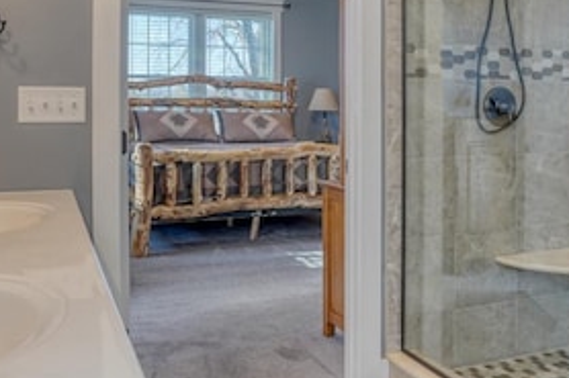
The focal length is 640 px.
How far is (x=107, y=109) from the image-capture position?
2208 millimetres

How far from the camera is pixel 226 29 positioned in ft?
23.7

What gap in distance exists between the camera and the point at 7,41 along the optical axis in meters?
2.11

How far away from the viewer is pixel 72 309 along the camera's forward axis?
39.3 inches

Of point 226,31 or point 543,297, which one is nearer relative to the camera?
point 543,297

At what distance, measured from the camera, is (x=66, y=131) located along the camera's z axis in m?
2.20

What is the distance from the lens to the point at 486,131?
8.59ft

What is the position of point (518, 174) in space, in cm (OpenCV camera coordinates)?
(98, -6, 263)

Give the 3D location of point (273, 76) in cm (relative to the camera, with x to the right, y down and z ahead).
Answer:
(-12, -132, 743)

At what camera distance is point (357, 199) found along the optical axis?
2.59m

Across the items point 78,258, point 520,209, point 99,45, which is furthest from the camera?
point 520,209

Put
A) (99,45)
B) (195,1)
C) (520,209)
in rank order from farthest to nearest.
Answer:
(195,1) → (520,209) → (99,45)

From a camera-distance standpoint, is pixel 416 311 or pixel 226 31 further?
pixel 226 31

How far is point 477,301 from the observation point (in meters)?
2.69

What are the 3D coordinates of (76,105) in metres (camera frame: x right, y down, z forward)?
(-0.69, -0.29, 2.19)

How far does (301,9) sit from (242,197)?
115 inches

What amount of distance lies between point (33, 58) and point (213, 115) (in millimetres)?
4819

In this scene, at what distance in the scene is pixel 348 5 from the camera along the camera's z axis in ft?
8.26

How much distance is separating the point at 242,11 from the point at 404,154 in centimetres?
503

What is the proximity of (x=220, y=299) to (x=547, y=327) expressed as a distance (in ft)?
6.42

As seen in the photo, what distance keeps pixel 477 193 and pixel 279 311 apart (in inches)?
59.1

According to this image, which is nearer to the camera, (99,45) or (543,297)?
(99,45)

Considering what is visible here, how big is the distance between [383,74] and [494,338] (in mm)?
1169
